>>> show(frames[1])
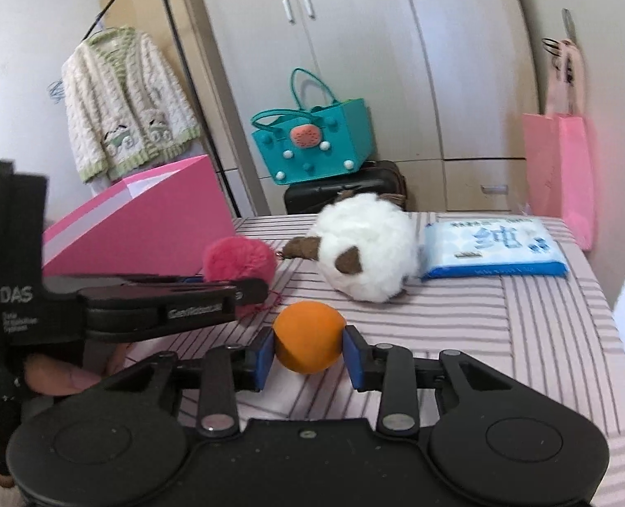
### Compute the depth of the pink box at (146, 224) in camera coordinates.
Estimated at 10.4 inches.

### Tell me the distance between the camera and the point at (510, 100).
The point at (510, 100) sits about 28.4 inches away.

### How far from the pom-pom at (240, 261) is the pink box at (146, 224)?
roughly 4.6 inches

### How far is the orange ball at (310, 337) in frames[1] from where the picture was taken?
Maybe 5.4 inches.

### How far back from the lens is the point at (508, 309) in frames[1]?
The camera is 7.2 inches from the point at (508, 309) in frames[1].

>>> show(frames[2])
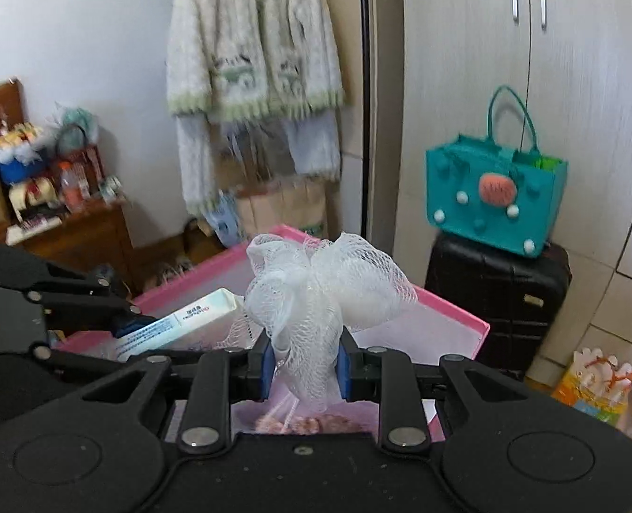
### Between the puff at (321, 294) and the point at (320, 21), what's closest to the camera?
Should be the puff at (321, 294).

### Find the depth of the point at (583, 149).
25.2 inches from the camera.

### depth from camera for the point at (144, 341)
Estimated at 6.6 inches.

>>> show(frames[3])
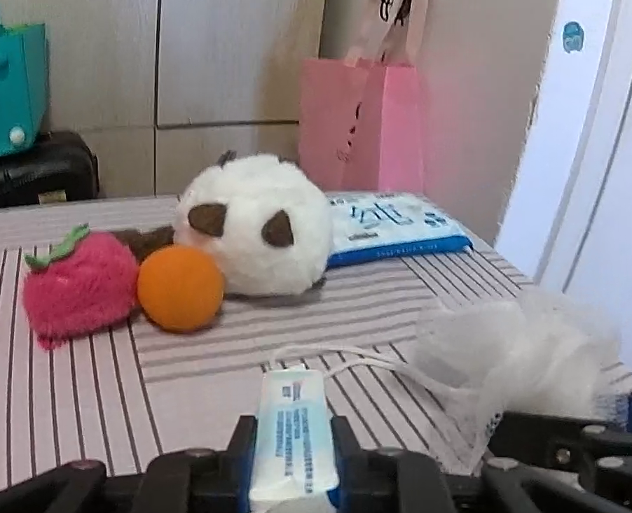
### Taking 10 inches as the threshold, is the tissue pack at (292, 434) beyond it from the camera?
nope

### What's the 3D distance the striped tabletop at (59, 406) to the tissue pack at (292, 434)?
I get 5.0 inches.

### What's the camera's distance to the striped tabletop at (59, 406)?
The striped tabletop at (59, 406) sits about 7.7 inches away.

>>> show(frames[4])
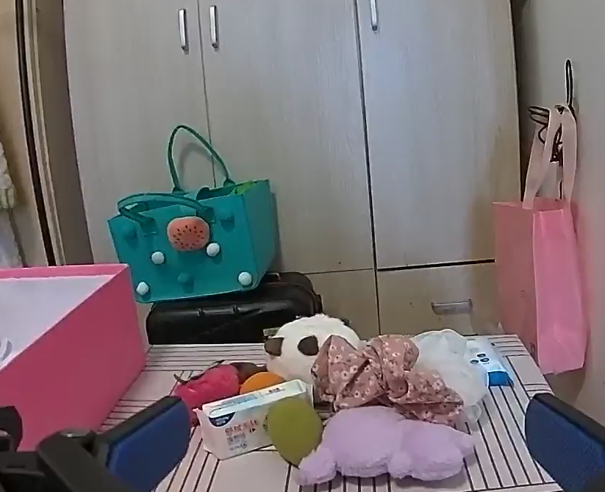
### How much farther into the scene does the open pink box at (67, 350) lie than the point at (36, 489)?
It's 12.9 inches deeper.

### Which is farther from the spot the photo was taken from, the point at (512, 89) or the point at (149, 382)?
The point at (512, 89), it's more distant.

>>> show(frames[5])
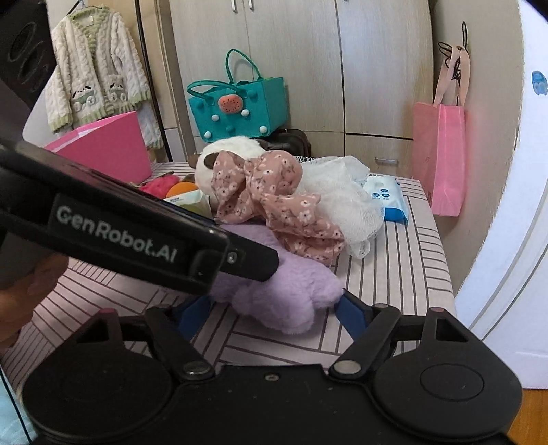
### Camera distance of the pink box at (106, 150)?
Close to 11.0 inches.

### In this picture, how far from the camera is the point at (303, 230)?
I'd estimate 5.6 inches.

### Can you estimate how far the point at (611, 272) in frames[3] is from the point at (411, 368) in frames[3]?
It's about 24.4 inches.

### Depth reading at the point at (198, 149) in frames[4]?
Looks like 49.2 inches.

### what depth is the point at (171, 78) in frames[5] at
It's 42.6 inches away.

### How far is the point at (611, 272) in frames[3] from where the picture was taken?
Somewhere near 27.9 inches.

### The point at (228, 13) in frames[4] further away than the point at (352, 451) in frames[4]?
yep

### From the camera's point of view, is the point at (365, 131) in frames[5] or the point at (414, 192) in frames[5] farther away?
It would be the point at (365, 131) in frames[5].

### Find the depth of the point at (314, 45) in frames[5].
Estimated at 29.2 inches.

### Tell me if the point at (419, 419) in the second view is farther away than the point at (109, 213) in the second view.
nope

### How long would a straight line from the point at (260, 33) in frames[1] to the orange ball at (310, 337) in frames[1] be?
It comes to 43.6 inches.

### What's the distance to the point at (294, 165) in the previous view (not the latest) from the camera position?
Roughly 48.9 inches.

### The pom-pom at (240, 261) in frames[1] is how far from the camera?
Its depth is about 8.9 inches.

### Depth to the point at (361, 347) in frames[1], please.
I'd say 4.3 inches.

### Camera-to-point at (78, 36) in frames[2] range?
Estimated at 37.4 inches.

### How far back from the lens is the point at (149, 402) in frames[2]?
Maybe 2.6 inches.

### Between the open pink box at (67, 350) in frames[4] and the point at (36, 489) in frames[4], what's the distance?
About 14.2 inches, straight-line.

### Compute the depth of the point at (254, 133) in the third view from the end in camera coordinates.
Around 45.1 inches.

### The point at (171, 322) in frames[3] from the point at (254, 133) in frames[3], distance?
~37.6 inches

